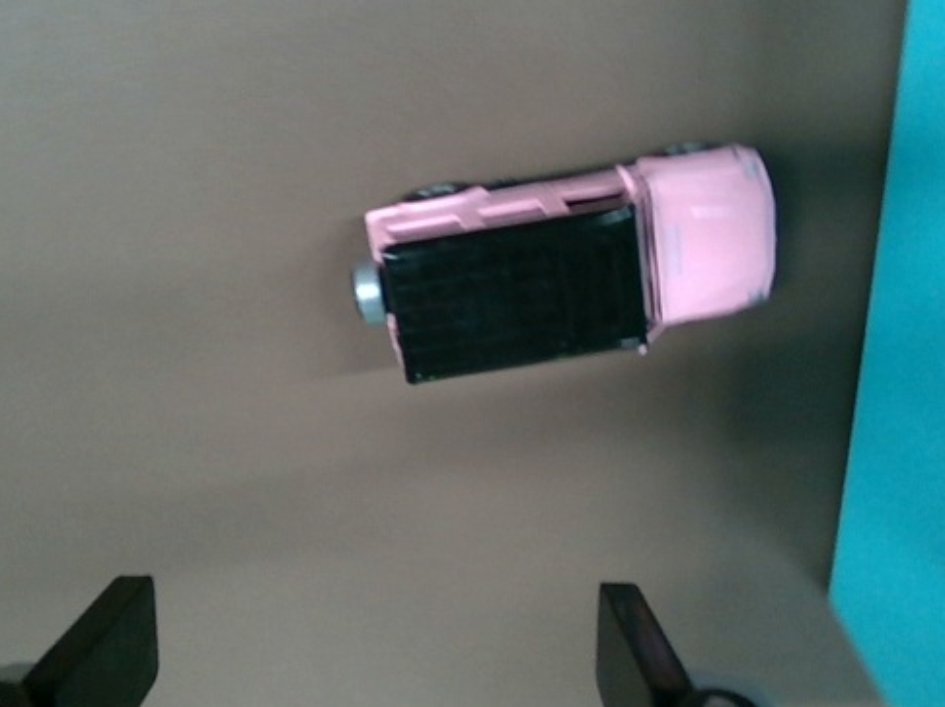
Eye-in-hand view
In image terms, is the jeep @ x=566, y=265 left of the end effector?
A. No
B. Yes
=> A
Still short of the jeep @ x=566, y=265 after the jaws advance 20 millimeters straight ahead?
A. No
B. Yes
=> B
